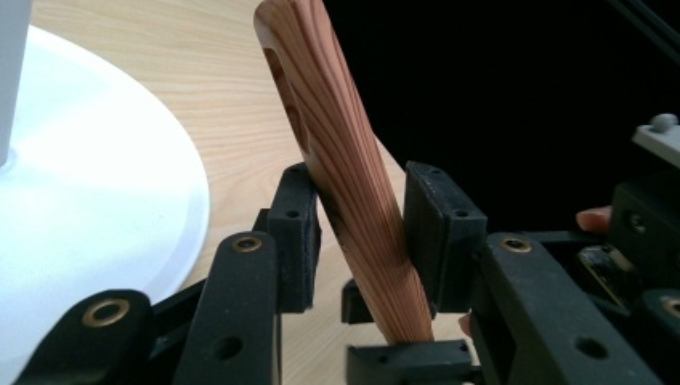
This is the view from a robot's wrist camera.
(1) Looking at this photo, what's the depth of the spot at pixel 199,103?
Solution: about 28.4 cm
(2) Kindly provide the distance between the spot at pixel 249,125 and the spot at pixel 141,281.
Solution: about 17.5 cm
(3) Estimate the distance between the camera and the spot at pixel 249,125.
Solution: about 30.8 cm
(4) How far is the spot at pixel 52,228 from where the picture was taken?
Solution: about 15.5 cm
